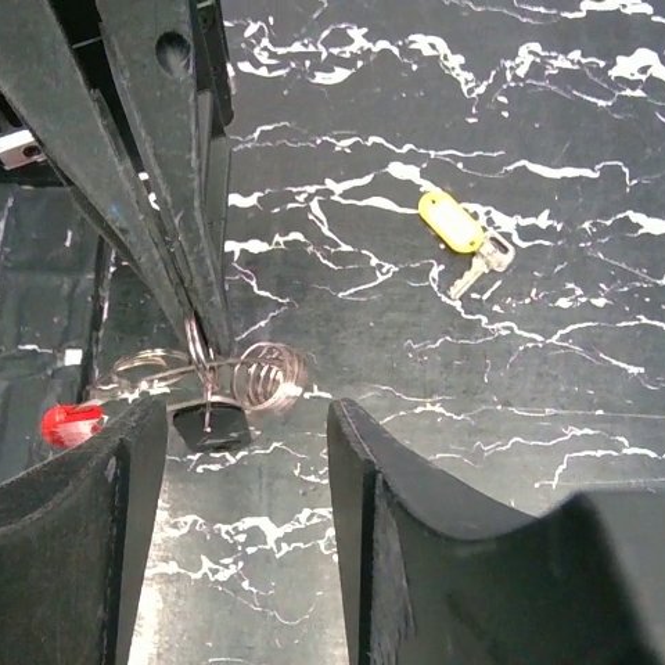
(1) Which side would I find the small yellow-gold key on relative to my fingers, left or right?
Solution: right
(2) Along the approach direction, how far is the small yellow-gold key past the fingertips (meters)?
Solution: 0.209
